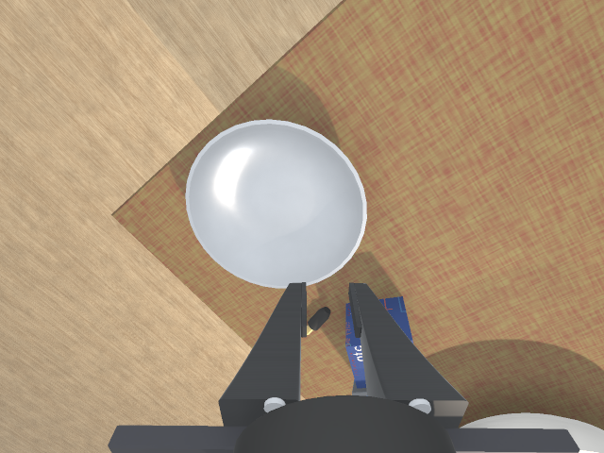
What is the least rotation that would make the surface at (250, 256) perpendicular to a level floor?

43°

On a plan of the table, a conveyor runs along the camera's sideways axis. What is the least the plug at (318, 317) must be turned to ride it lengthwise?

57°

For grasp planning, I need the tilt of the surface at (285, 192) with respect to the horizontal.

0°

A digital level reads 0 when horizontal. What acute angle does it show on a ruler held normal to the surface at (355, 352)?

90°

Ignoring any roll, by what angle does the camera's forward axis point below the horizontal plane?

62°

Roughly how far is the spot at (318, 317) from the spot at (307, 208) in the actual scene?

4.8 inches

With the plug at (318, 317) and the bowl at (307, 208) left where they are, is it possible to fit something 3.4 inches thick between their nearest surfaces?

no

